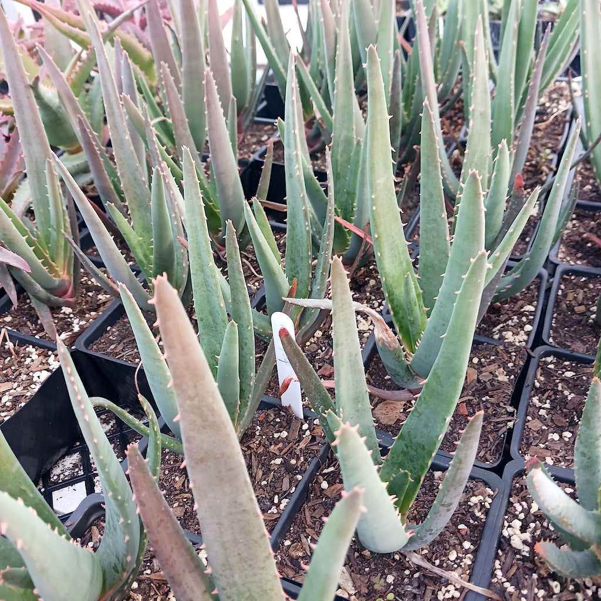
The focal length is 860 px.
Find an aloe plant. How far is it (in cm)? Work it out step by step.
Location: (414, 434)
Endpoints: (339, 258), (397, 549)
Apparent size = √((397 - 339)² + (549 - 258)²) = 297 px
Physical size ≈ 14.3 cm
Depth = focal length × physical size / apparent size = 860 × 14.3 / 297 = 41.4 cm
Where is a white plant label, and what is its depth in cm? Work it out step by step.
Location: (285, 365)
Endpoints: (277, 311), (297, 417)
Apparent size = √((297 - 277)² + (417 - 311)²) = 108 px
Physical size ≈ 6.3 cm
Depth = focal length × physical size / apparent size = 860 × 6.3 / 108 = 50.2 cm
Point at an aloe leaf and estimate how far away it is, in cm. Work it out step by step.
Location: (391, 219)
Endpoints: (369, 49), (412, 351)
Apparent size = √((412 - 369)² + (351 - 49)²) = 305 px
Physical size ≈ 17.9 cm
Depth = focal length × physical size / apparent size = 860 × 17.9 / 305 = 50.5 cm
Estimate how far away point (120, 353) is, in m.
0.61
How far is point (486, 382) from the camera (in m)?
0.56
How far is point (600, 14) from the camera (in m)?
0.61
